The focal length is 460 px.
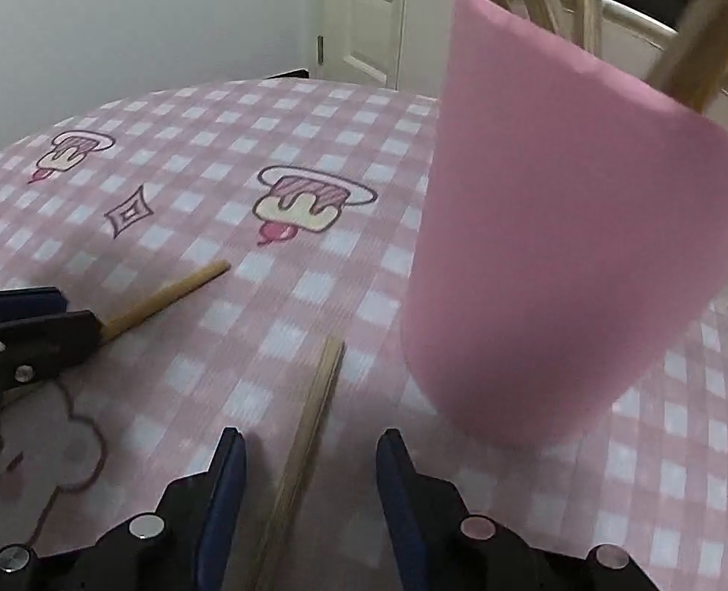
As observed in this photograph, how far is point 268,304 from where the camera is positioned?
0.155 meters

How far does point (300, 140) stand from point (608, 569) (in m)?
0.216

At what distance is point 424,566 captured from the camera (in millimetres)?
70

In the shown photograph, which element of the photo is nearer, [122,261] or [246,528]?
[246,528]

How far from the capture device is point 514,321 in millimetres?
92

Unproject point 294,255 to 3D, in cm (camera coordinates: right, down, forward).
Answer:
(-2.6, -1.5, 17.0)

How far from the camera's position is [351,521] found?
11.2 cm

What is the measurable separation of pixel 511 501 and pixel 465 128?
99 mm

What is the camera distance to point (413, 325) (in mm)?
135

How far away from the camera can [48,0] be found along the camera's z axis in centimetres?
86.9

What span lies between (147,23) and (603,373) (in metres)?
1.514

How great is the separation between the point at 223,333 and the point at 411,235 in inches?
3.22

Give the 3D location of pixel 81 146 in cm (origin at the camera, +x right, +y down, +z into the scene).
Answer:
(-16.0, -9.1, 22.1)

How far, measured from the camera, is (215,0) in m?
1.193

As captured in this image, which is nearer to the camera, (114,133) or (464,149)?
(464,149)

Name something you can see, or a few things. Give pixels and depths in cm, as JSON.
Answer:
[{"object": "pink cup", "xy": [570, 261], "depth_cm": 7.4}]

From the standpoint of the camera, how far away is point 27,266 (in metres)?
0.161

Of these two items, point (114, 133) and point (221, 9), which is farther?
point (221, 9)
